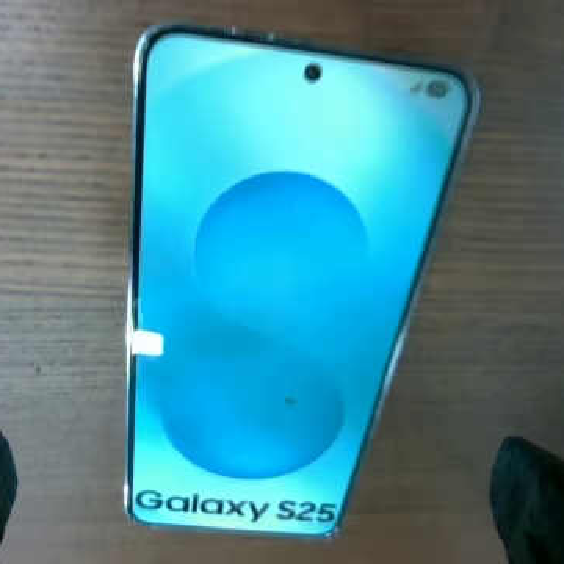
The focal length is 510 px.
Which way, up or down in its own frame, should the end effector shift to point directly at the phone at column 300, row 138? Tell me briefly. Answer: Go up.
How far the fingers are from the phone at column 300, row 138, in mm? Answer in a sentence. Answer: Measured at the fingertips, my distance to the phone is 66 mm.
